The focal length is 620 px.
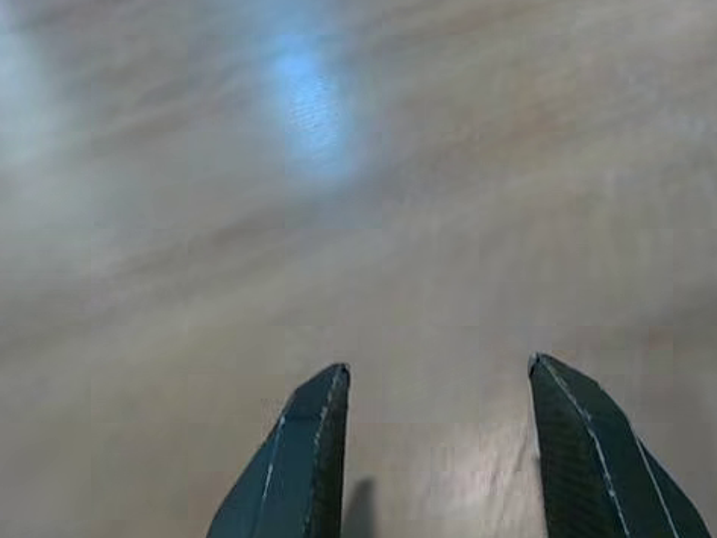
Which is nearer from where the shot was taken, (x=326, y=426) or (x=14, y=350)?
(x=326, y=426)

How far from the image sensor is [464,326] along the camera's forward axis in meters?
0.14

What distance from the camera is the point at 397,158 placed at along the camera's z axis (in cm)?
19.1

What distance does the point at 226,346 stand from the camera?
148 millimetres

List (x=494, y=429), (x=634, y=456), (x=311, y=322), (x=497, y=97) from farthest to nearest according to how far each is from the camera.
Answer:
1. (x=497, y=97)
2. (x=311, y=322)
3. (x=494, y=429)
4. (x=634, y=456)

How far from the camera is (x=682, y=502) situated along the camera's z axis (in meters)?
0.07

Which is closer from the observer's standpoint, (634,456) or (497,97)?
(634,456)

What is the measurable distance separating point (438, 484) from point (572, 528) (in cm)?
3.6

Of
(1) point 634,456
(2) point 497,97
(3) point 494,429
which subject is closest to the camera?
(1) point 634,456

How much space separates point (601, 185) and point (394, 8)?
0.501 ft

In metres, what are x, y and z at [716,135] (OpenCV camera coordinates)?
(0.098, -0.037, 0.167)

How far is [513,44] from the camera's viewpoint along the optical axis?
0.23 metres

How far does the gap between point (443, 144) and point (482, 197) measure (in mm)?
31

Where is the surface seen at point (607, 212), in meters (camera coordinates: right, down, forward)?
(0.063, -0.014, 0.154)

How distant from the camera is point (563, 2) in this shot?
0.25 metres

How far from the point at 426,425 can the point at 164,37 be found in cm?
25.6

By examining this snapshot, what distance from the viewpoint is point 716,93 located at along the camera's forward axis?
18.1cm

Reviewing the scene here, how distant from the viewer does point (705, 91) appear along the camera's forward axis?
182 millimetres

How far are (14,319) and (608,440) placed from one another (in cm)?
15.6

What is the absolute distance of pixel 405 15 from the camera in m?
0.27

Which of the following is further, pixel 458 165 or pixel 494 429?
pixel 458 165

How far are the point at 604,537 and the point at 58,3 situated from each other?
410 mm

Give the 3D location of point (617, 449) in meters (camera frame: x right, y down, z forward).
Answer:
(0.032, 0.022, 0.075)
